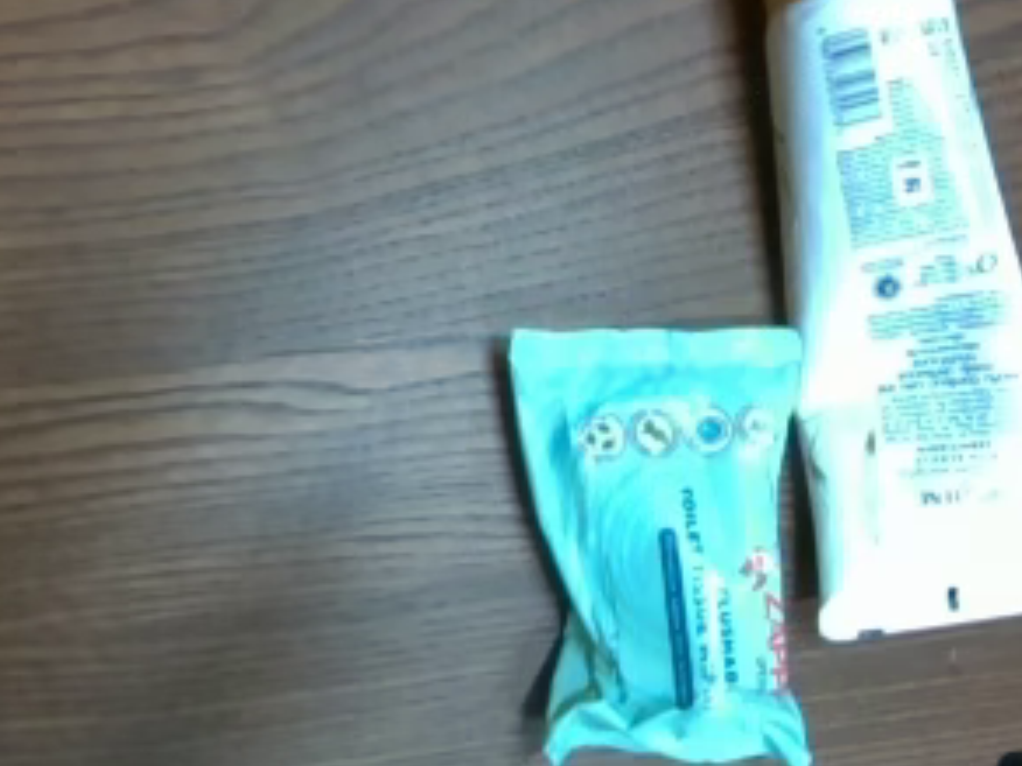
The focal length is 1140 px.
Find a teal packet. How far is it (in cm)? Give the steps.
Position in the image: (652, 407)
Edges: (655, 330), (666, 756)
Size in pixels = √((666 - 655)² + (756 - 330)²) = 426 px
Real size ≈ 12.1 cm
Depth = focal length · real size / size in pixels = 1140 · 12.1 / 426 = 32.4 cm
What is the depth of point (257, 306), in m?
0.334
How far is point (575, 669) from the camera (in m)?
0.329
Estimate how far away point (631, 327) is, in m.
0.347
